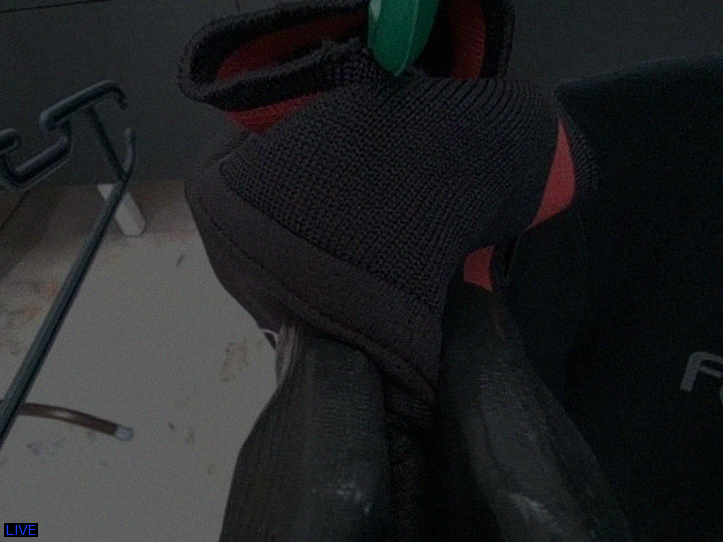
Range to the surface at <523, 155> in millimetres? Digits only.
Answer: 80
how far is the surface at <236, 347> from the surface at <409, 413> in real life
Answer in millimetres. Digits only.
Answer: 988
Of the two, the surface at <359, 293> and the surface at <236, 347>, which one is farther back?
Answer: surface at <236, 347>
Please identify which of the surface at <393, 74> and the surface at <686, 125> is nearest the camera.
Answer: surface at <393, 74>
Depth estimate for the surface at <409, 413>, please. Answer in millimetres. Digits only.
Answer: 68
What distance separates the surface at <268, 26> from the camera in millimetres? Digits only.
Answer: 75
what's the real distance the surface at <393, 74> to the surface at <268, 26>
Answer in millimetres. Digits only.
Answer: 18
